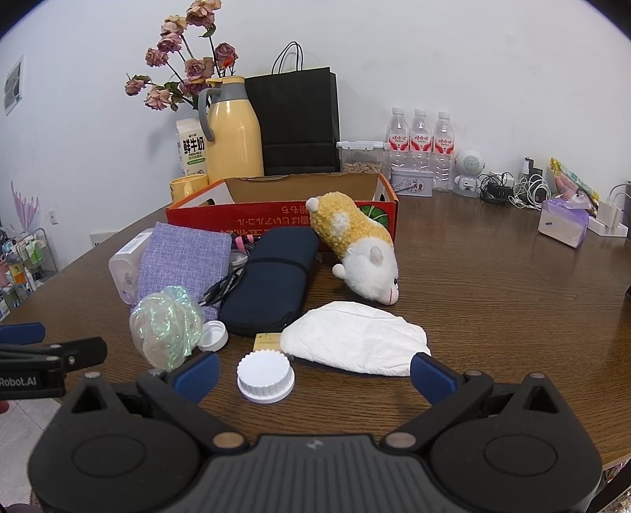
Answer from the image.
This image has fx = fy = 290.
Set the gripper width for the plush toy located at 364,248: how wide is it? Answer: 6.2 centimeters
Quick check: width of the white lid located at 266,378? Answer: 3.9 centimeters
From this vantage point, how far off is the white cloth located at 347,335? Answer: 22.2 centimeters
